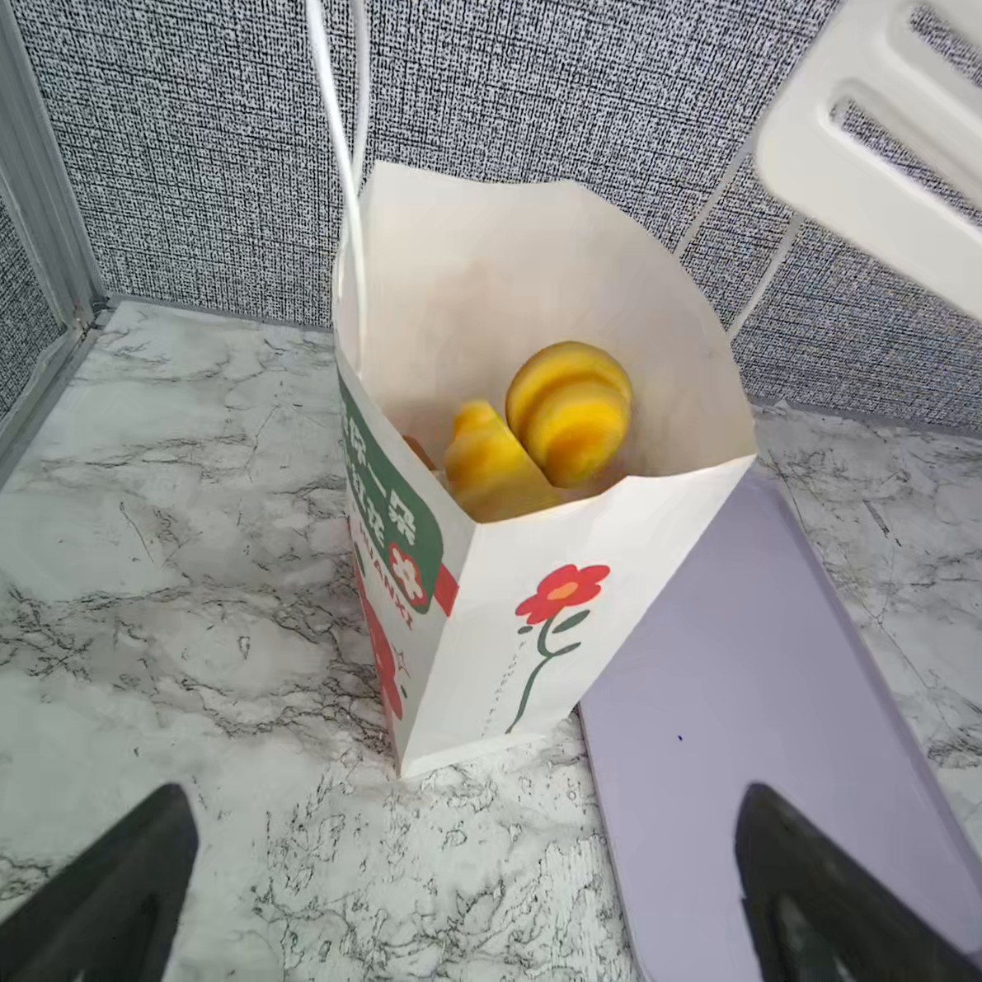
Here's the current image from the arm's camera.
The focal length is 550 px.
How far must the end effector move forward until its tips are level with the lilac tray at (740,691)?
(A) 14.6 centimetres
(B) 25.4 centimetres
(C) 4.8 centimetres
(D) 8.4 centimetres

(B) 25.4 centimetres

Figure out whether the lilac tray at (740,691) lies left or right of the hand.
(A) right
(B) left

(A) right

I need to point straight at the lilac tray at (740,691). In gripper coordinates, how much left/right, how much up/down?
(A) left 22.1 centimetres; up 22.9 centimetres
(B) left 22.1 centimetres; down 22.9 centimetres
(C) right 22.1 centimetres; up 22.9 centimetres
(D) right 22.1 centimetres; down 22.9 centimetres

(D) right 22.1 centimetres; down 22.9 centimetres

